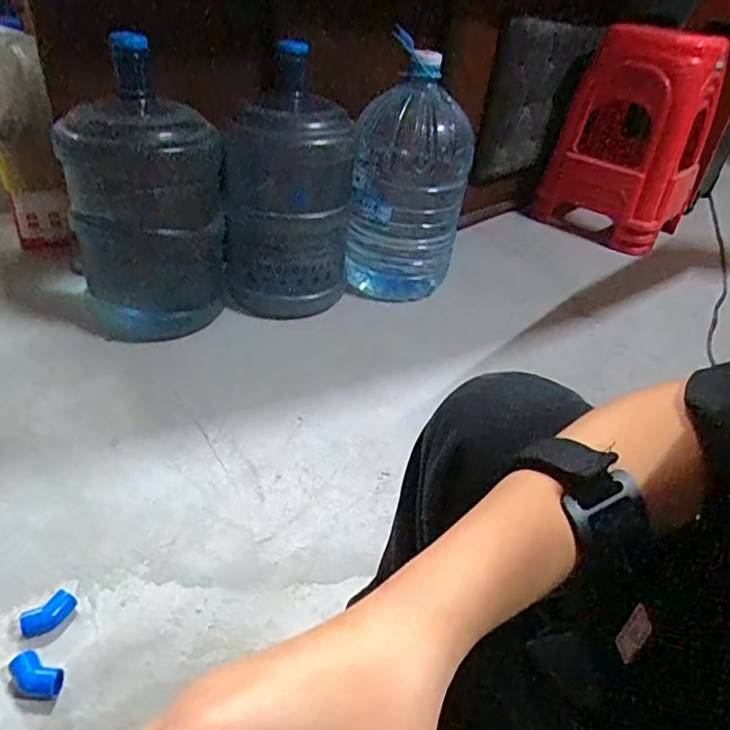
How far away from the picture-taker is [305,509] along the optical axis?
2.616 feet

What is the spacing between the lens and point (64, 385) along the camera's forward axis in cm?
92.2

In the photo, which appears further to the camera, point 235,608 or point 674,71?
point 674,71

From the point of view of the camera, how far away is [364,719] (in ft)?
0.515

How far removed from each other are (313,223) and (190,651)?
741mm

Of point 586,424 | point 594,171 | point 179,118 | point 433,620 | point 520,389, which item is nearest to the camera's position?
point 433,620

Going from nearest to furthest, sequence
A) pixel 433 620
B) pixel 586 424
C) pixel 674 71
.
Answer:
pixel 433 620 → pixel 586 424 → pixel 674 71

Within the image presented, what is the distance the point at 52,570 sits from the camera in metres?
0.679

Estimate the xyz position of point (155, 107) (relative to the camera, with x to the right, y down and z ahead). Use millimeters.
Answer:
(-309, -380, 860)

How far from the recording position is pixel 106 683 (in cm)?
59.1

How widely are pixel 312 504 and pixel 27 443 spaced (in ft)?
1.354

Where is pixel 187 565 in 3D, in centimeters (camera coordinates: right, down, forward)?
(-21.6, 24.5, 71.0)

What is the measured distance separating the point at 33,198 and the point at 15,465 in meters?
0.631

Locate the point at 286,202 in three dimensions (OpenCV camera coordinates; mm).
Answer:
(-141, -291, 1043)

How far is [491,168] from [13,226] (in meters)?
1.092

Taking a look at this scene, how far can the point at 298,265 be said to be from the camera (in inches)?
44.44

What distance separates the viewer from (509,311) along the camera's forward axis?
149.7cm

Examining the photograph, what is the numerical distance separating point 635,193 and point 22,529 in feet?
4.739

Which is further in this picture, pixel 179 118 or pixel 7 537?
pixel 179 118

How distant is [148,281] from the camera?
103.0 centimetres

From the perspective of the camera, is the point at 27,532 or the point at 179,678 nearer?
the point at 179,678

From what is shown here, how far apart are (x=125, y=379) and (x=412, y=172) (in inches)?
24.52

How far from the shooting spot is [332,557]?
2.429 feet
